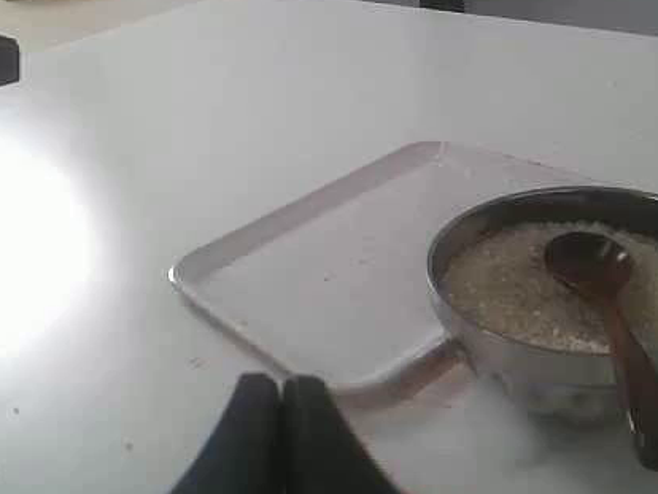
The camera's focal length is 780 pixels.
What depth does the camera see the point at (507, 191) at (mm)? I'd estimate 566 millimeters.
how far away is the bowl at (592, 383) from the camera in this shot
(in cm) It's 32.2 centimeters away.
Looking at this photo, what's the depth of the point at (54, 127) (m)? Estimated at 0.774 meters.
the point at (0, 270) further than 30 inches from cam No.
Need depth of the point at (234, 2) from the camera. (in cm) 112.4 centimeters, roughly.
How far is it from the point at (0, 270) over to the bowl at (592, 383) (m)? They're about 0.404 meters apart.
